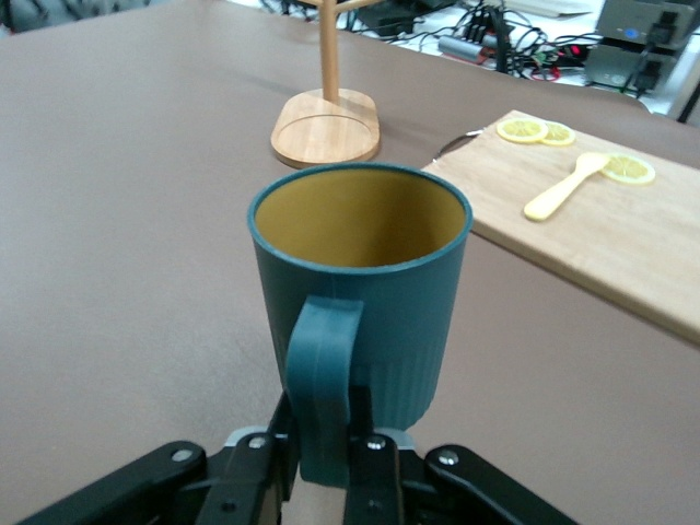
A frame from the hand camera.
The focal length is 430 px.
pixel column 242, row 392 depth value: 29.4 cm
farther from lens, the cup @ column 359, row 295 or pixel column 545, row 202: Pixel column 545, row 202
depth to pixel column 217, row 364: 31.0 cm
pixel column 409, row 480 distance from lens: 11.0 cm
